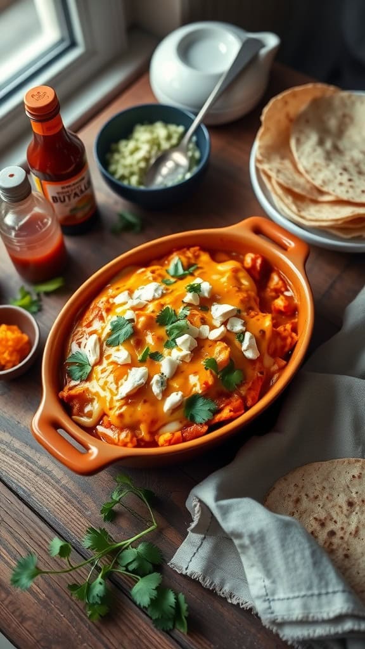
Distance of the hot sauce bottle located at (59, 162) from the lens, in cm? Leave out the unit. 87.6
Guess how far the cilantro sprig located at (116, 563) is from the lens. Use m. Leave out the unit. 0.802
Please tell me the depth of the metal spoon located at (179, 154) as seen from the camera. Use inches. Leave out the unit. 38.6
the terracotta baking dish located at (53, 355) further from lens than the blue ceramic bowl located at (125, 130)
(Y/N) N
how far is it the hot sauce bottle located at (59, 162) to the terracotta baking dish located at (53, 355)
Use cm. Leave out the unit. 18.4
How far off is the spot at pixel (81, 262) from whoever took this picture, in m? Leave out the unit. 0.956
